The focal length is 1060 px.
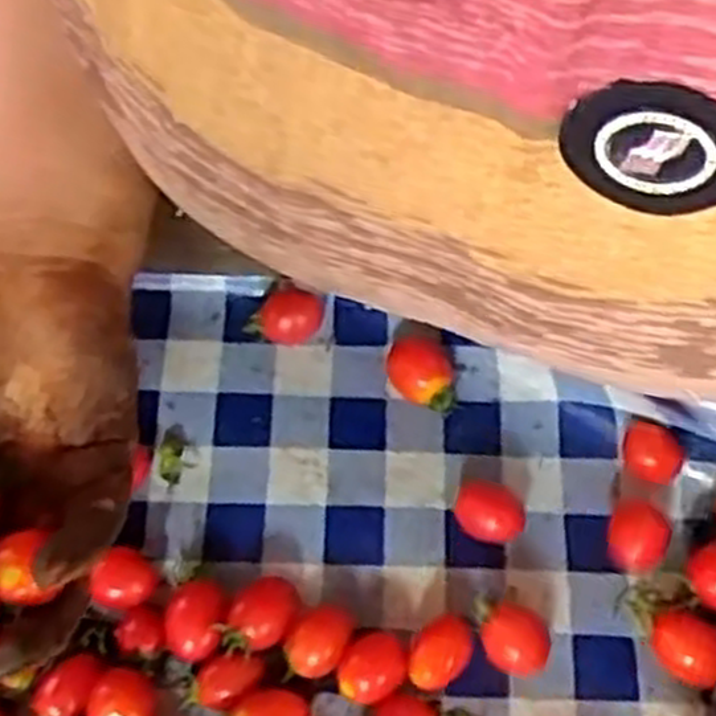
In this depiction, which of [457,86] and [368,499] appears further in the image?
[368,499]

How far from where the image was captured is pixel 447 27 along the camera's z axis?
217 mm

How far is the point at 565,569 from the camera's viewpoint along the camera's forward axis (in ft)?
1.38

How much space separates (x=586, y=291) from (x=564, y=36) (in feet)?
0.20

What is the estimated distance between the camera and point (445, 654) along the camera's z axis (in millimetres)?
389

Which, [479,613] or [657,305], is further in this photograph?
[479,613]

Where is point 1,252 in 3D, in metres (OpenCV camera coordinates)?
(-0.114, -0.034, 0.340)

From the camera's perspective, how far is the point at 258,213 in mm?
278

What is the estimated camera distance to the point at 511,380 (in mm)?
451

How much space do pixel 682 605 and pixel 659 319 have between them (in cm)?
20.1

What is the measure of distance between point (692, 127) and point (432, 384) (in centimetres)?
24.8

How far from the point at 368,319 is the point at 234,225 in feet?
0.61

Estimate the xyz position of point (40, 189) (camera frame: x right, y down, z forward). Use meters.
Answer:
(-0.106, -0.056, 0.354)

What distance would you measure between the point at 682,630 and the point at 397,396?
0.15m

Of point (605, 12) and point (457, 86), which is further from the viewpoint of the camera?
point (457, 86)

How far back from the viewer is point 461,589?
415 millimetres

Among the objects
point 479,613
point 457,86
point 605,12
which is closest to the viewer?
point 605,12

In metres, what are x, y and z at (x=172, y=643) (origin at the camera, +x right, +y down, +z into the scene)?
(-0.069, 0.107, 0.396)

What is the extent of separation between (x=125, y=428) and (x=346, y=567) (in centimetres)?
12.4

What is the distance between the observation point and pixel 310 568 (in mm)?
422

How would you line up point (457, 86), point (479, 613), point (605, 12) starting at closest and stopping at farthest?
1. point (605, 12)
2. point (457, 86)
3. point (479, 613)

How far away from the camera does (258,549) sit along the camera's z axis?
0.43 meters

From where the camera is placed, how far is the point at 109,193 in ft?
1.18
